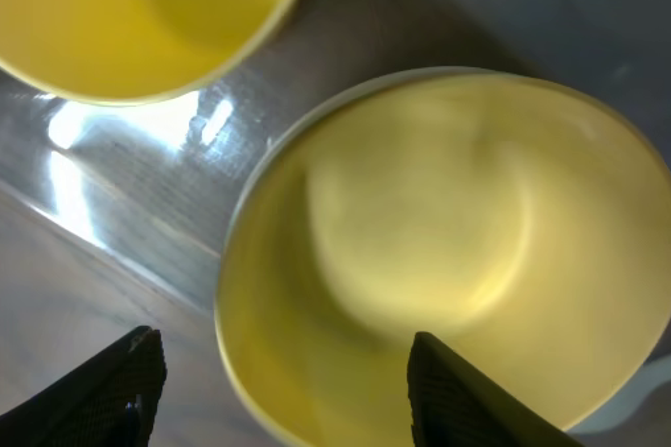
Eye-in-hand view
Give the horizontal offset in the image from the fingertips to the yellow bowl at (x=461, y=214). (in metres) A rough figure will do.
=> right by 0.06
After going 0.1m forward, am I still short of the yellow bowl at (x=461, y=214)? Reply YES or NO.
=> NO
